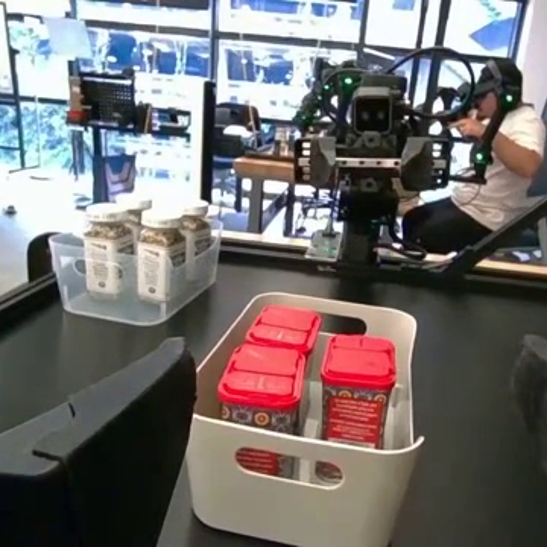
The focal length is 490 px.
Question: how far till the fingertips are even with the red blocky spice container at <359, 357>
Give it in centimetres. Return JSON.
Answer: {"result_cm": 19}

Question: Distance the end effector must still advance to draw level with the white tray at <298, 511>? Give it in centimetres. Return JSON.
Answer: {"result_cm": 11}

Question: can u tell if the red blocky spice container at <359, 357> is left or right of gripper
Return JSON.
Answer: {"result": "right"}

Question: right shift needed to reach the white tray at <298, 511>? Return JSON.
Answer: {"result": false}

